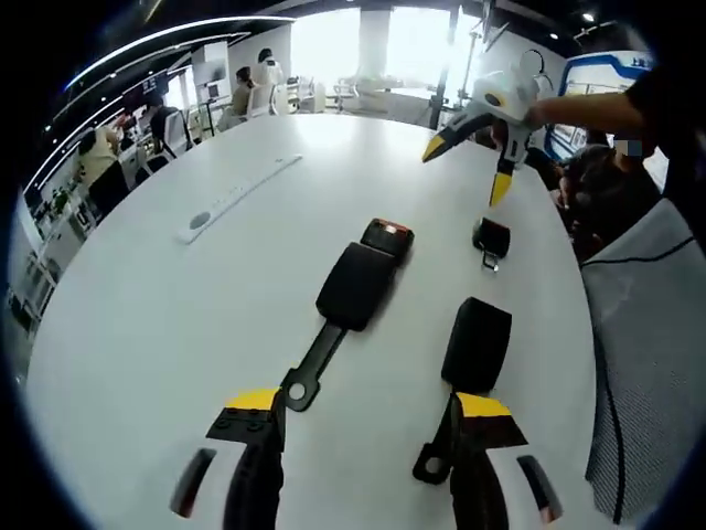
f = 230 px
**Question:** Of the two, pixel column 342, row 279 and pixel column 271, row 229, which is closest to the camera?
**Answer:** Pixel column 342, row 279

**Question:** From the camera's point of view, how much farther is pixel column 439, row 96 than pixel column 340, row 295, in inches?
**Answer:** About 17.8in

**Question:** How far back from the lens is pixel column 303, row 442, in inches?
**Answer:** About 5.3in

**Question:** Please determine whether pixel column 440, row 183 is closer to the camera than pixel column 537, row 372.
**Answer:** No

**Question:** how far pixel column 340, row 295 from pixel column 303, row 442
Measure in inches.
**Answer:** About 4.7in

